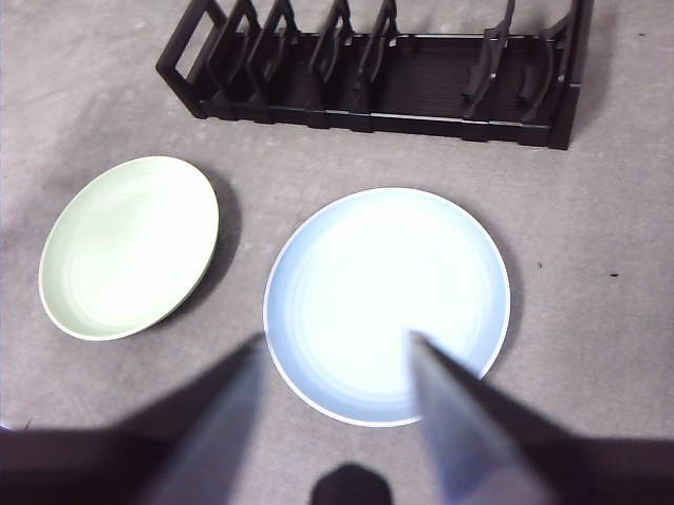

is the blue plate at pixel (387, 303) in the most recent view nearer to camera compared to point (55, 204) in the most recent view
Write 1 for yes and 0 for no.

1

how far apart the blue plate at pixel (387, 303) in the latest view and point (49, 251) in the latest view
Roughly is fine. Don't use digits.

Thirty-six centimetres.

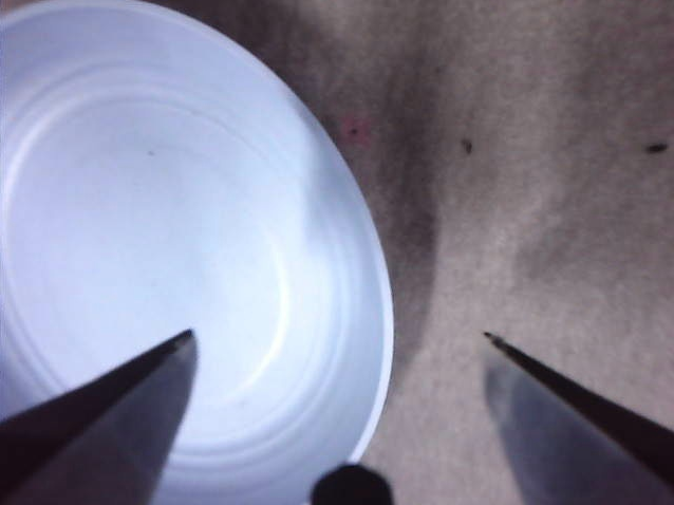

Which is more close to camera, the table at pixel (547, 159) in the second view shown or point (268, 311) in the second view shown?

The table at pixel (547, 159) in the second view shown.

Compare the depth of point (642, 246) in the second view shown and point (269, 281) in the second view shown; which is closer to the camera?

Point (642, 246) in the second view shown.

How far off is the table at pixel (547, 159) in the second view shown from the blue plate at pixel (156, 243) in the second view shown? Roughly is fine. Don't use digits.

Fifteen centimetres.

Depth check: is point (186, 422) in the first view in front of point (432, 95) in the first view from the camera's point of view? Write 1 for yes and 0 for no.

1

